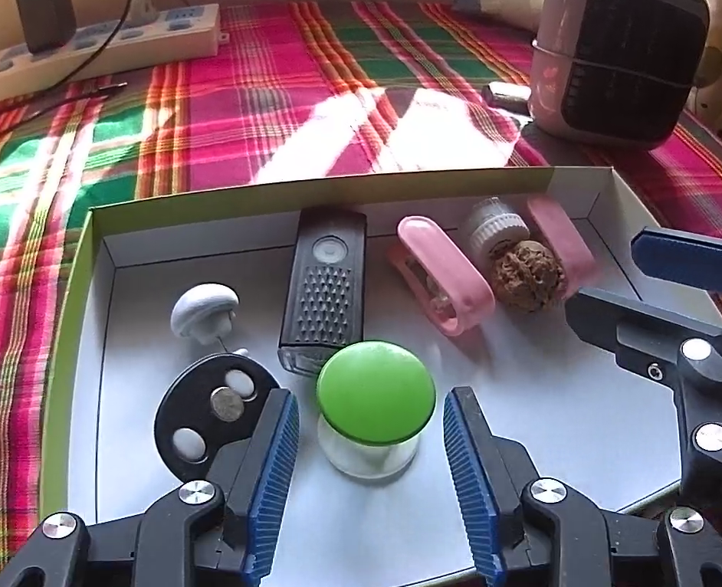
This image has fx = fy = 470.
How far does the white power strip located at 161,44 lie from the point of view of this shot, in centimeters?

Close to 30.5 cm.

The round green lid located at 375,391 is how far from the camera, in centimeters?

Somewhere near 12.8 cm.

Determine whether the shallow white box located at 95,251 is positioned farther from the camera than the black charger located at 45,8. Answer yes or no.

No.

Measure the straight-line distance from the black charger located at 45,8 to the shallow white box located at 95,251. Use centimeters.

Roughly 27.9 cm.

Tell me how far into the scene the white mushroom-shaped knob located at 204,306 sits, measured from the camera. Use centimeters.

I'd estimate 15.0 cm.

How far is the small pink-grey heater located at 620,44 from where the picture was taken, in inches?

The camera is 8.6 in from the small pink-grey heater located at 620,44.

